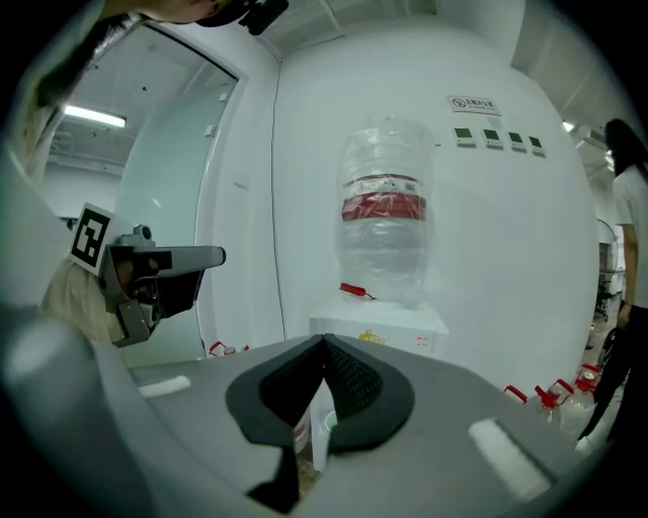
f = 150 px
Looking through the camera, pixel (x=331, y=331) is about 32.8 cm away.
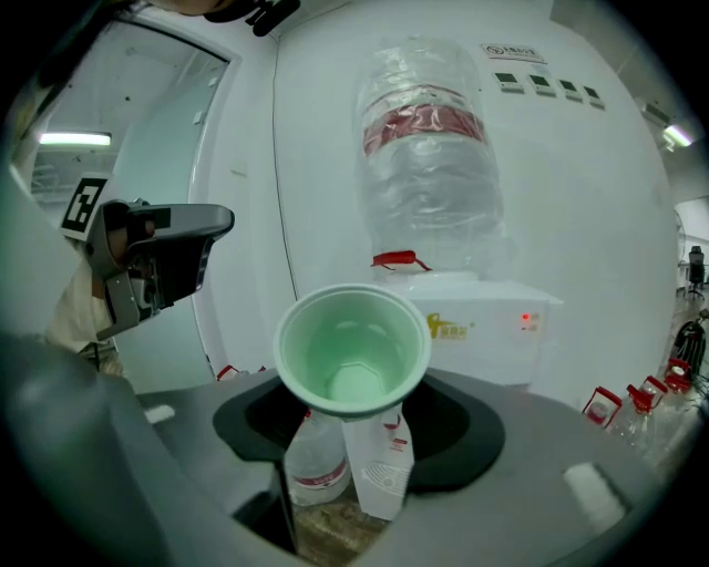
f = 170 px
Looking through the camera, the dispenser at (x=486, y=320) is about 14.7 cm away.
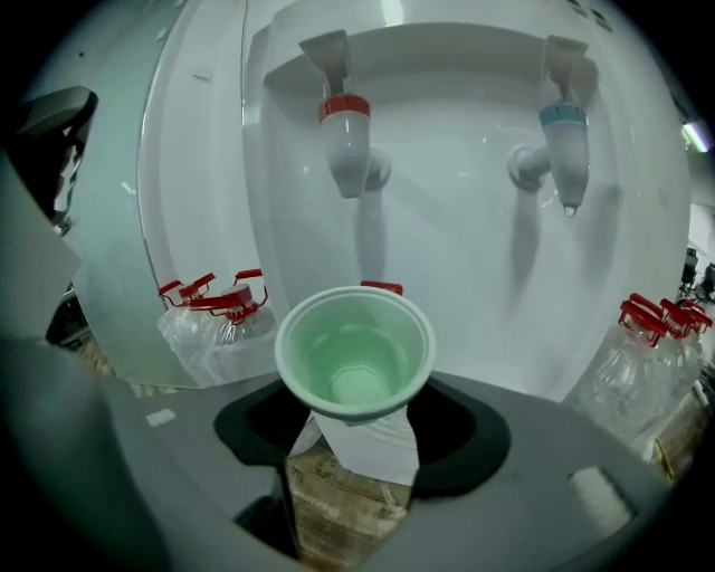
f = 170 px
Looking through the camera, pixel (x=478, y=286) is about 11.0 cm away.
